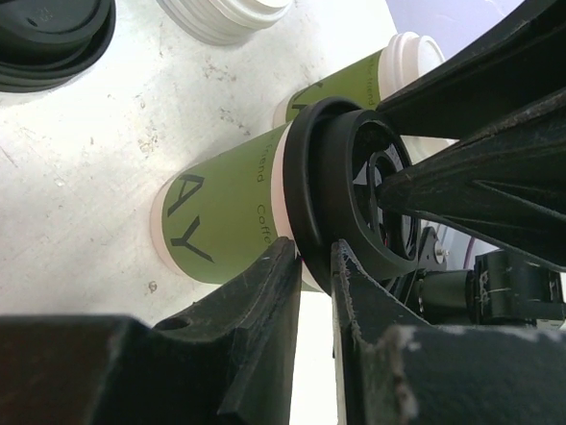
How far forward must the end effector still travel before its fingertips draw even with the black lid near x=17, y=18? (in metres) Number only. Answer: 0.064
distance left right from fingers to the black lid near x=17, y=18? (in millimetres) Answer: 109 left
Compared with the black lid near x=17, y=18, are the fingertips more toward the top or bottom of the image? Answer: bottom
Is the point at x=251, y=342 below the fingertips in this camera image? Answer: yes
